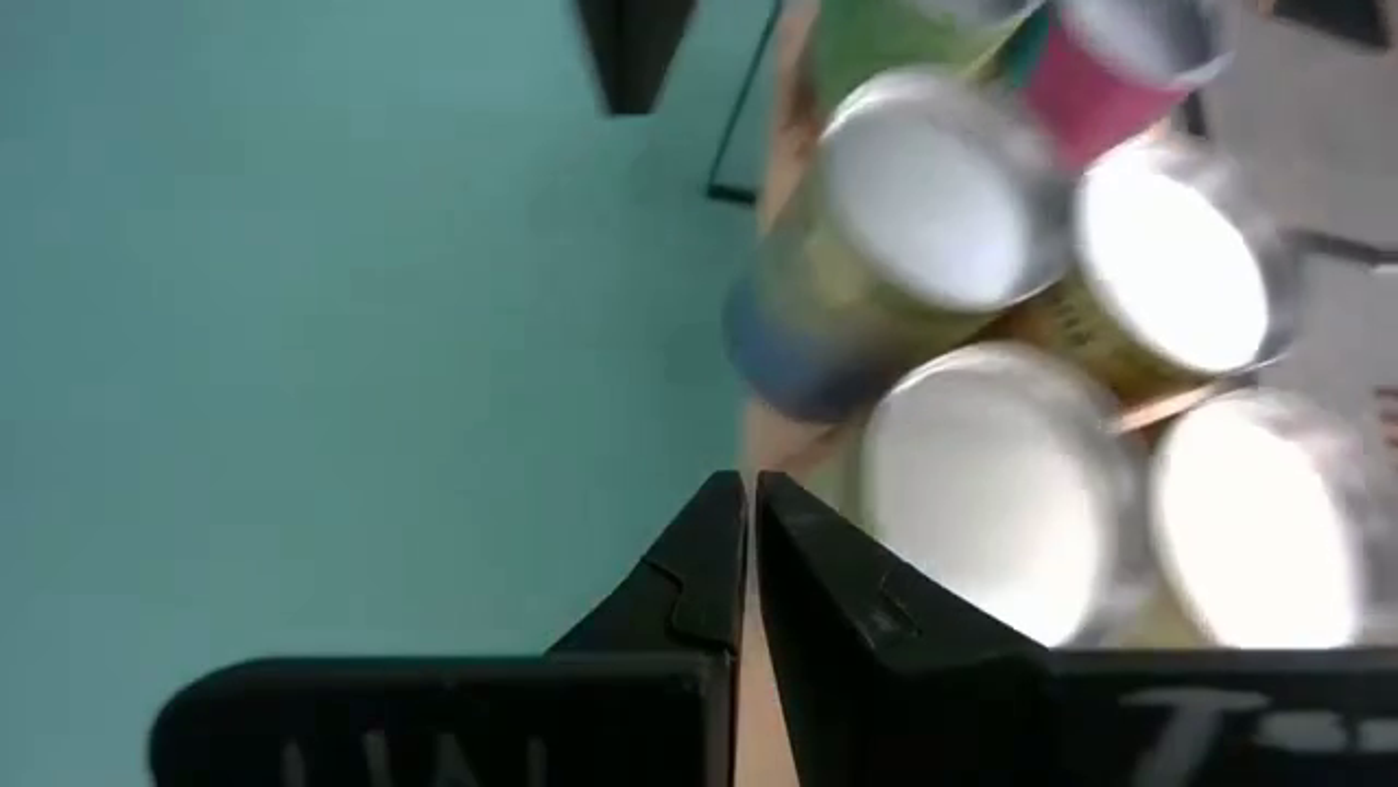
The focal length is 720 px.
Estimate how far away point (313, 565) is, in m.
0.336
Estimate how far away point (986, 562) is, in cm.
14.6
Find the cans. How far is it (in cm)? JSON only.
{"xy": [997, 492], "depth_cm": 15.2}
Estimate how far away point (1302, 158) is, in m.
1.888
